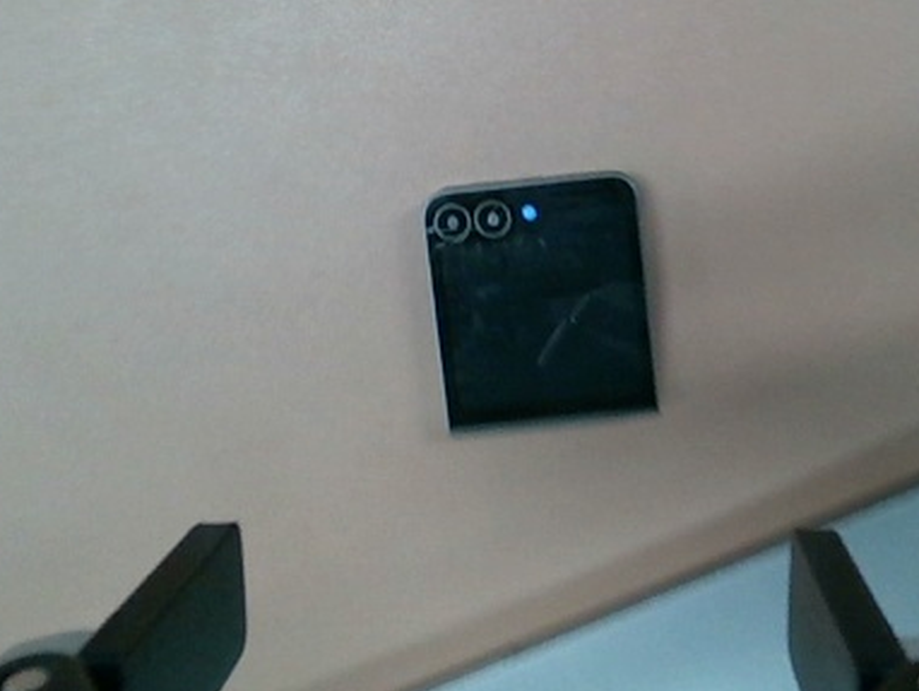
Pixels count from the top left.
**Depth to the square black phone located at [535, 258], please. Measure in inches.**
12.6 in

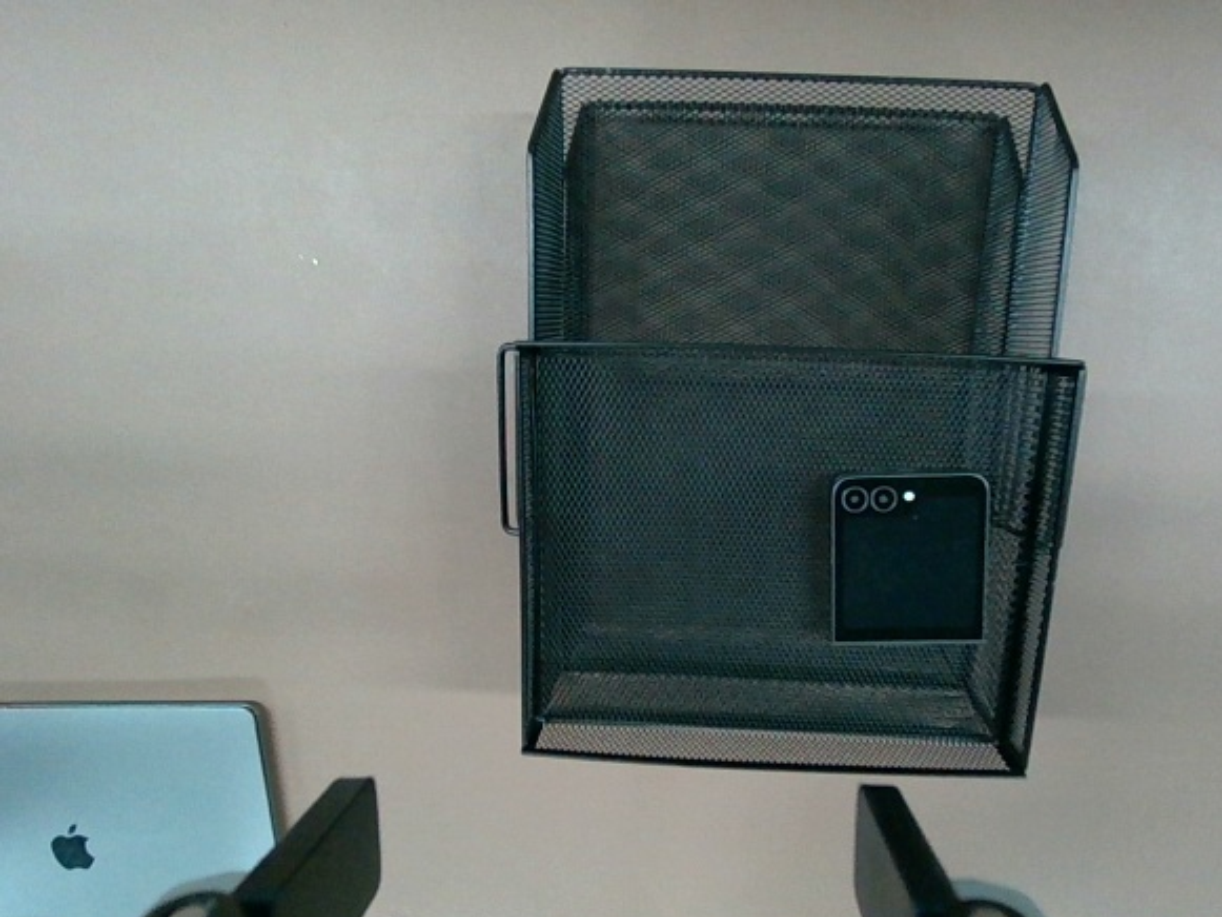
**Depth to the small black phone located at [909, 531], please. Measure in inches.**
14.8 in

